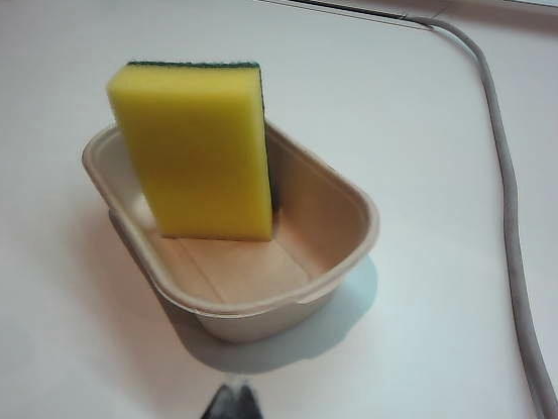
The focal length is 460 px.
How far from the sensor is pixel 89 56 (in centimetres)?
52.5

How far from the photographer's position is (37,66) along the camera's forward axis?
51.0cm

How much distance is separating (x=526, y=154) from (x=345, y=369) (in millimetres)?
226

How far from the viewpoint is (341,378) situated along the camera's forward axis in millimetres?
211

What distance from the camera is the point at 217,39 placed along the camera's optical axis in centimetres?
54.7

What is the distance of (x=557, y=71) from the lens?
1.456 feet

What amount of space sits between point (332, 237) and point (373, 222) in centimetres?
4.2

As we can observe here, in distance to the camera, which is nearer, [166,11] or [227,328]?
[227,328]

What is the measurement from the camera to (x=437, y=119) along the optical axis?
384 mm

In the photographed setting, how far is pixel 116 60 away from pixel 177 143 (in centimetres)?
33.8

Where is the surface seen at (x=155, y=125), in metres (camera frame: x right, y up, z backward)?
(-0.060, 0.041, -0.225)

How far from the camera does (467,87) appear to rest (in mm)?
427

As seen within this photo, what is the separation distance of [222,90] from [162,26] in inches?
17.15

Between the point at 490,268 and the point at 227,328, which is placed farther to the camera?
the point at 490,268

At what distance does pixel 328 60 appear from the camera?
1.601 ft

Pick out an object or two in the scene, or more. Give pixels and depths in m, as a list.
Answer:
- sponge (200, 151): 0.233 m

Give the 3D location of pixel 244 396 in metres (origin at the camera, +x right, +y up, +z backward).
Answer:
(-0.015, -0.084, -0.205)

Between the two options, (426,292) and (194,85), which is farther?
(426,292)
